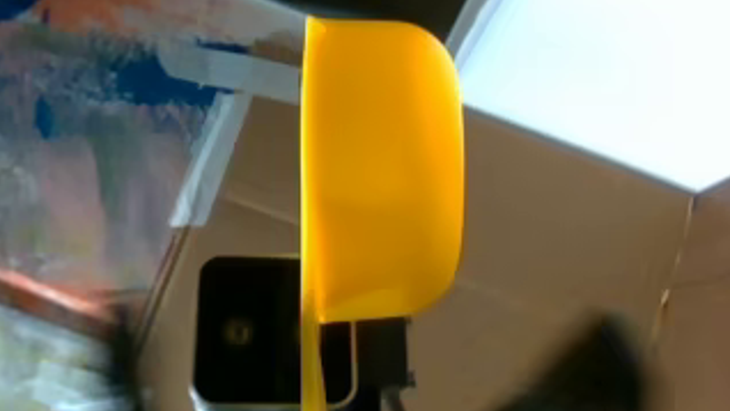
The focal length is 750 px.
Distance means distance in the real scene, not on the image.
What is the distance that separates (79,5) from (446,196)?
0.951 metres

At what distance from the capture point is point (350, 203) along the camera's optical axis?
106 millimetres

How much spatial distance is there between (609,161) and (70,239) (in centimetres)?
68.3

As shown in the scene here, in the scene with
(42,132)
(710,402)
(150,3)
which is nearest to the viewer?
(710,402)

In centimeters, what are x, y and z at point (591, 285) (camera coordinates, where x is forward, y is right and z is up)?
(94.5, 27.8, -10.1)

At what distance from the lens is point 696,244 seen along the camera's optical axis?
3.088ft

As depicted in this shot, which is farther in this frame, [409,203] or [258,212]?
[258,212]

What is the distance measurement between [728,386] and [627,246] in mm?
243

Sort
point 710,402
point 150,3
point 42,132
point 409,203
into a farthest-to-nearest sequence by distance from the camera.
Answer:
point 150,3 > point 42,132 > point 710,402 > point 409,203

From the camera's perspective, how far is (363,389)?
0.615ft

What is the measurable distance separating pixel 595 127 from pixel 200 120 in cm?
48.2

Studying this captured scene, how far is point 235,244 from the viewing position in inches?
35.35

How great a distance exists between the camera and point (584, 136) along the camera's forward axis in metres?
0.959

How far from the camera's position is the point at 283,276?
19.7 cm

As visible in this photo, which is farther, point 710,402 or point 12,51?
point 12,51

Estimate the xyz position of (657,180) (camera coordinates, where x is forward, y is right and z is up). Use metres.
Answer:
(0.991, 0.371, 0.030)

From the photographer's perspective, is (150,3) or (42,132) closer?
(42,132)

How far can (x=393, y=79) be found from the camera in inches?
4.41

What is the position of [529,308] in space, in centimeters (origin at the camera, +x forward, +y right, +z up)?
(92.8, 19.9, -12.8)

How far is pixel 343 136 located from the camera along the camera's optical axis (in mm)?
108

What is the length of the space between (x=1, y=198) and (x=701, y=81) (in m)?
0.787

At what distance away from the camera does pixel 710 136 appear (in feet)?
2.837

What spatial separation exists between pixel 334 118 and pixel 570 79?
78.6cm
